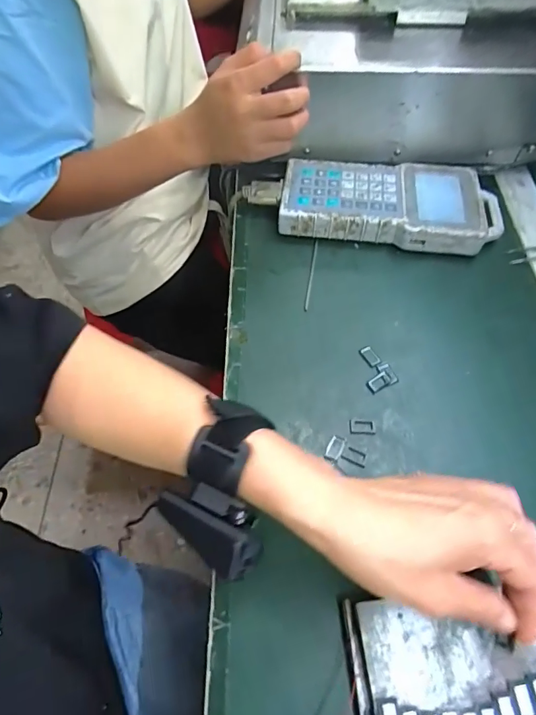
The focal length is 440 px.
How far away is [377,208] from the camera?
0.448 meters

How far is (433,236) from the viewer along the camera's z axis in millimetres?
432

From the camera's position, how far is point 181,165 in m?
0.492

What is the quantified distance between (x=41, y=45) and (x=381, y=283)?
0.416 meters

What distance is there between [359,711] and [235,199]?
45.0cm

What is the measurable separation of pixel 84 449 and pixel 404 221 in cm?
94.7

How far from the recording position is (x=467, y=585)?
9.32 inches

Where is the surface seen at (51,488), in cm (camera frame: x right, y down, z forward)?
(-50.7, 30.5, 103.4)

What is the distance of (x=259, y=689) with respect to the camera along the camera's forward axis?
0.270 meters

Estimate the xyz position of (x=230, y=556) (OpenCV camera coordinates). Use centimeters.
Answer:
(-2.2, 11.4, 25.4)

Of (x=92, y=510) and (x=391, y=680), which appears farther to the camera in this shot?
(x=92, y=510)

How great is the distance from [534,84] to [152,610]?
0.630 meters

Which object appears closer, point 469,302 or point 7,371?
point 7,371

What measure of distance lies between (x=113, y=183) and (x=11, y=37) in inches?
5.94

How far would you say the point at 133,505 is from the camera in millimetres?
1035

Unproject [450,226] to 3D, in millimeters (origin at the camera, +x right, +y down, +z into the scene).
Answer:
(177, -127, 429)

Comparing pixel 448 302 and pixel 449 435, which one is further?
pixel 448 302

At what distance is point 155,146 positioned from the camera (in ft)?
1.545

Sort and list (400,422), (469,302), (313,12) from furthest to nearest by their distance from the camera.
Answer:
(313,12)
(469,302)
(400,422)

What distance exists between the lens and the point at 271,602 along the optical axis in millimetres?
295

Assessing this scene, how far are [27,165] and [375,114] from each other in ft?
1.260

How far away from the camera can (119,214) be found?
0.602 m

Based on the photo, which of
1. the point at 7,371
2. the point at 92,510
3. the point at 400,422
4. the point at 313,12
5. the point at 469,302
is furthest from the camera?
the point at 92,510
